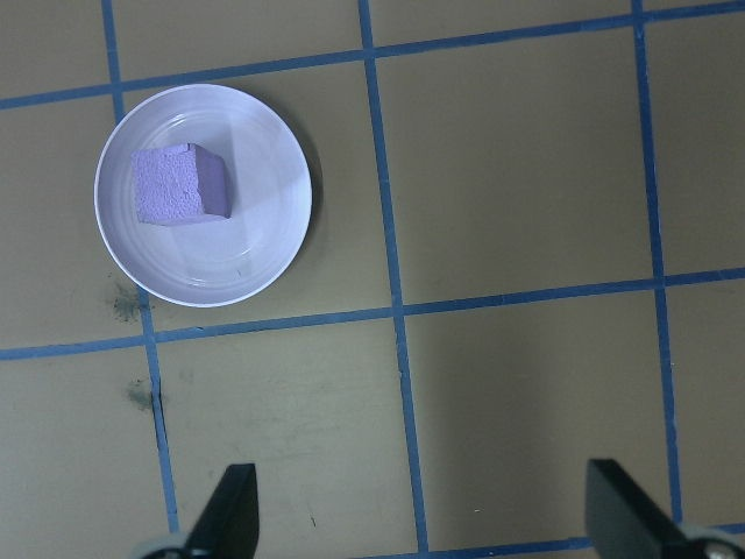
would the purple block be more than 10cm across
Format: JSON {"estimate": false}
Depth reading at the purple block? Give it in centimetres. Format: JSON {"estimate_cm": 44.2}
